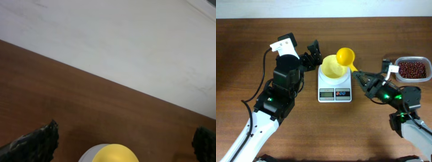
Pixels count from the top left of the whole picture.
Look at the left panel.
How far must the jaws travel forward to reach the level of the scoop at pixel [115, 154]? 16.1 centimetres.
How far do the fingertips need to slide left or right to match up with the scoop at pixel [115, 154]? 3.1 centimetres to the left.
